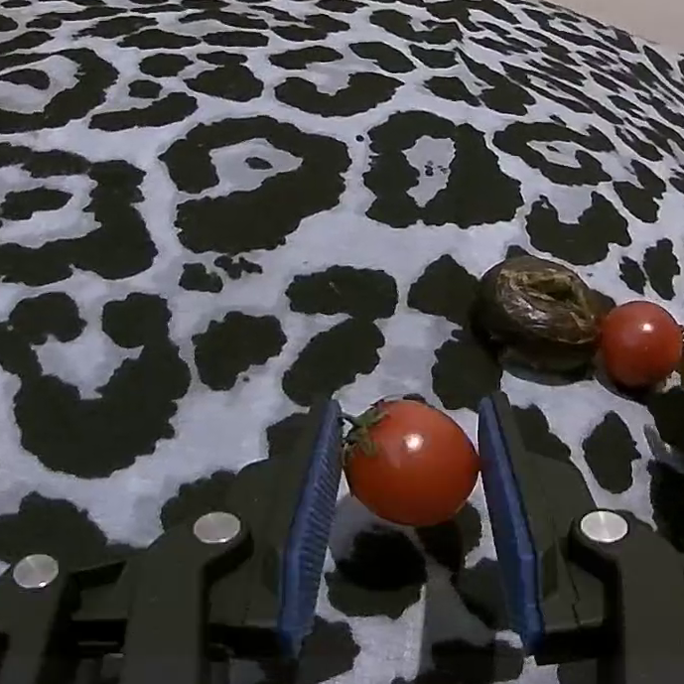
the dark wrinkled fruit at pixel (x=534, y=310) width: 4.1cm
distance the red tomato at pixel (x=413, y=467) to the dark wrinkled fruit at pixel (x=534, y=310): 8.6cm
the dark wrinkled fruit at pixel (x=534, y=310) depth from viewpoint: 18.2cm
the red tomato at pixel (x=413, y=467) z-depth: 10.7cm
